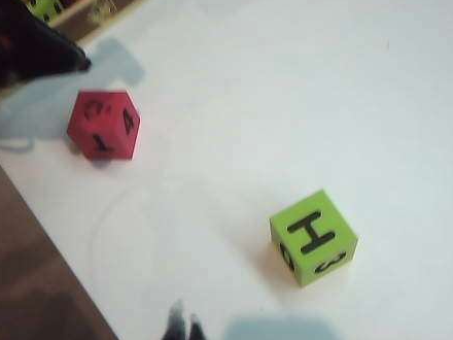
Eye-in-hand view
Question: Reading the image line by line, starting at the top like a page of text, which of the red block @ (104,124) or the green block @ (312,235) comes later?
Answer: the green block

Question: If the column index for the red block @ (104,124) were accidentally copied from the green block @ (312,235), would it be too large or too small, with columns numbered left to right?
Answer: too large

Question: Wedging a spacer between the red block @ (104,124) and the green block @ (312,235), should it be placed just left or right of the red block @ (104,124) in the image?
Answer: right

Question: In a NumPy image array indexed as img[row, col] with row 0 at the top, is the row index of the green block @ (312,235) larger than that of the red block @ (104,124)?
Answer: yes

